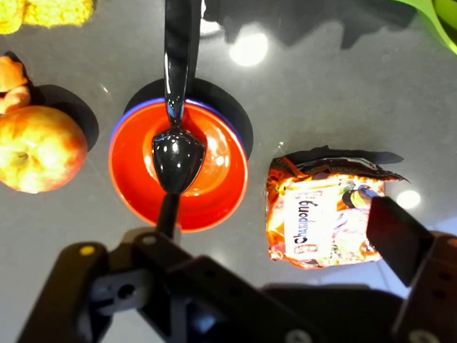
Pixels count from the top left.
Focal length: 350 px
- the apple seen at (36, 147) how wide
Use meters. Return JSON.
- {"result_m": 0.088}
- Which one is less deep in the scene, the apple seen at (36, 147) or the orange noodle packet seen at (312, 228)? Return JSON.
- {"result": "apple"}
